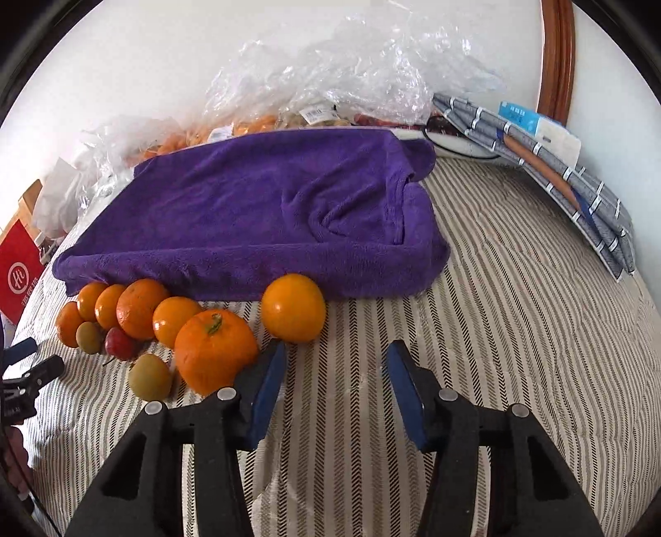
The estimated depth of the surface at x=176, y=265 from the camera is 13.5 cm.
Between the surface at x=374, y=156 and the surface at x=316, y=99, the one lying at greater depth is the surface at x=316, y=99.
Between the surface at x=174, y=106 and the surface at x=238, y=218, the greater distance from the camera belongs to the surface at x=174, y=106.
